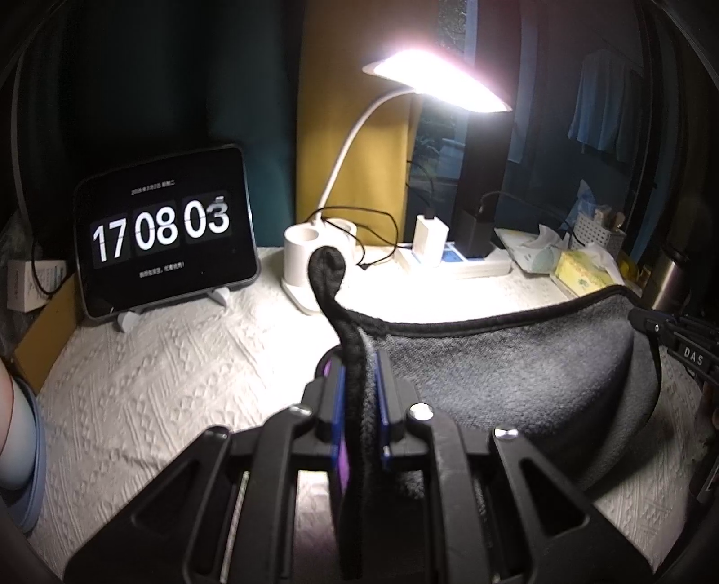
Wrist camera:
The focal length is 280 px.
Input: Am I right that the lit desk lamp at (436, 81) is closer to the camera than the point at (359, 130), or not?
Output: Yes
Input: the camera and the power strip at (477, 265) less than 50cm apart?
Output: Yes
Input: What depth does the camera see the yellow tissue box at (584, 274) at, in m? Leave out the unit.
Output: 0.313
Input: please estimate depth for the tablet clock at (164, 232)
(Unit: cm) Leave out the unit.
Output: 26.9
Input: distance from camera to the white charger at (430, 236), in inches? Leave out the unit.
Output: 13.5
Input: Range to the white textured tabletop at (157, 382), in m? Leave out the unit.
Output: 0.203
